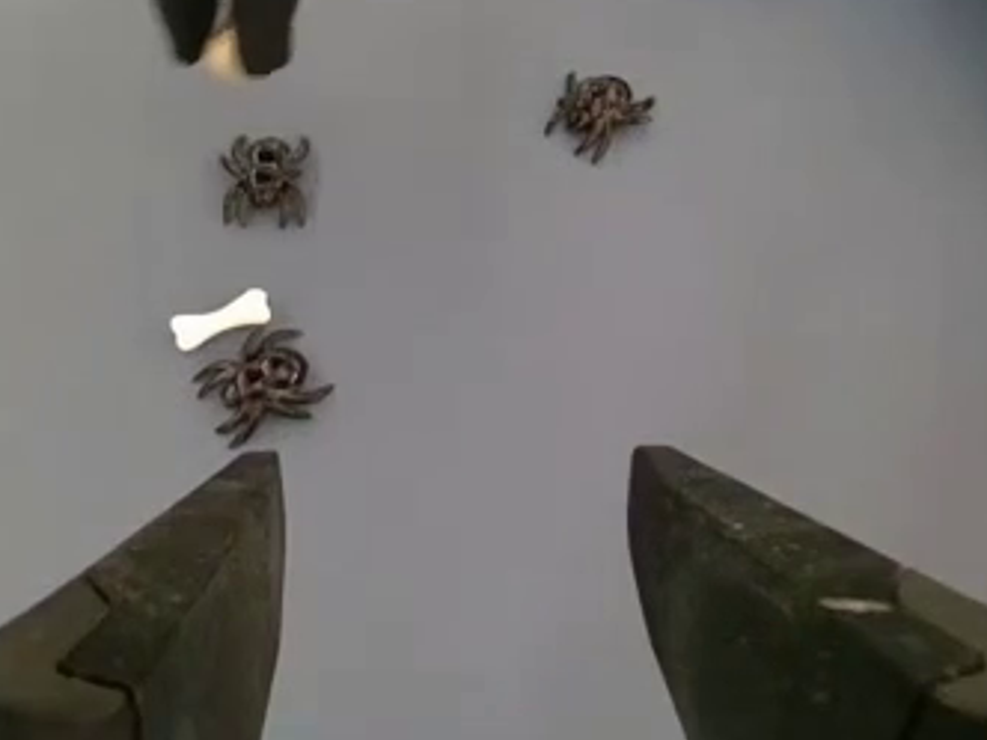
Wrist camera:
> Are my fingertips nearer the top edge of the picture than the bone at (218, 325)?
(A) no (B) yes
(A)
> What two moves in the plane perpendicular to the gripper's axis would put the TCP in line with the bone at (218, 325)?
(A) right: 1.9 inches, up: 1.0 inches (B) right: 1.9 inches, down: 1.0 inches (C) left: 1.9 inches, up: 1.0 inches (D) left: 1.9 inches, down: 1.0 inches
(D)
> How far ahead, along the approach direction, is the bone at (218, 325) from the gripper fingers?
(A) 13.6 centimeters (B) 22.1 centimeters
(A)
